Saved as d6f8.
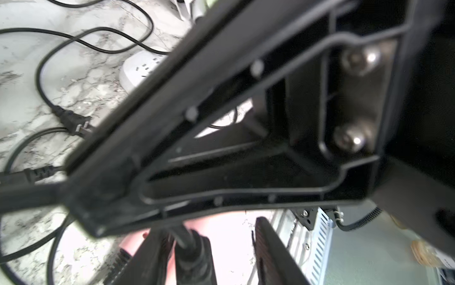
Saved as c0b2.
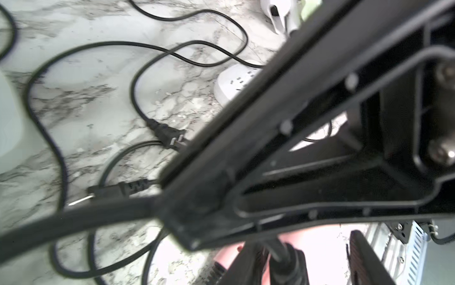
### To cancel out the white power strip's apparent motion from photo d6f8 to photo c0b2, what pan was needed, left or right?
right

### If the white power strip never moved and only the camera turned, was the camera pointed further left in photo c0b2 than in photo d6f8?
yes

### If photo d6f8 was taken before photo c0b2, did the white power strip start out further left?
yes

